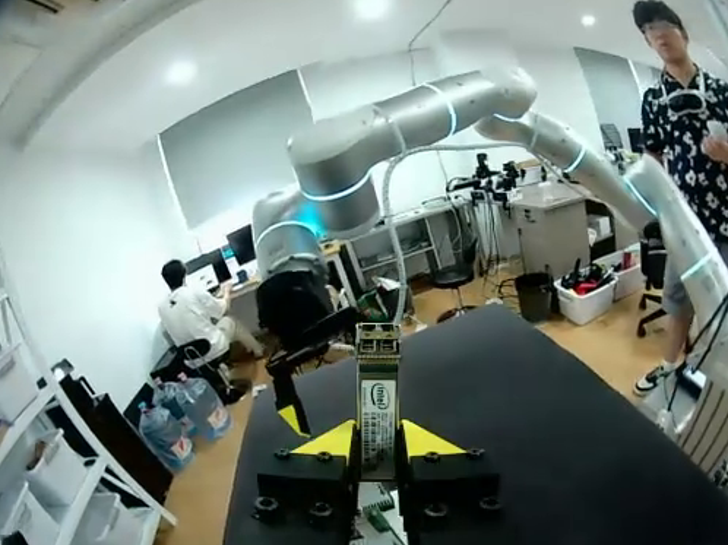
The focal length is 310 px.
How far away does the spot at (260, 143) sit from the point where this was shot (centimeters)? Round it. 280 cm
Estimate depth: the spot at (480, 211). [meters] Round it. 2.68 m
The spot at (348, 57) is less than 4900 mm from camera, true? yes
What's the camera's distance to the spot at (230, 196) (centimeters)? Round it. 293 cm
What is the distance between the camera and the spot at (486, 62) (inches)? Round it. 104 in
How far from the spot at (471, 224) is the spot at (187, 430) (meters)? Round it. 2.87 m
